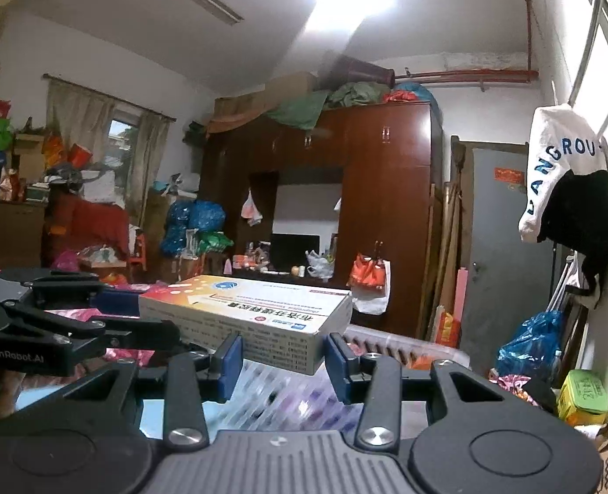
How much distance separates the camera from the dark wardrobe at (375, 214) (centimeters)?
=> 254.1 centimeters.
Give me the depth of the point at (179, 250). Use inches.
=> 125.4 inches.
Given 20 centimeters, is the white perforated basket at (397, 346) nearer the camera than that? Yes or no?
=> No.
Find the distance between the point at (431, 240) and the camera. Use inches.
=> 93.3 inches.
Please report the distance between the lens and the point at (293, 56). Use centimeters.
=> 322.4 centimeters.
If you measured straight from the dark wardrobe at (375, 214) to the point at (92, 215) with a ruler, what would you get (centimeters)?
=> 249.5 centimeters.
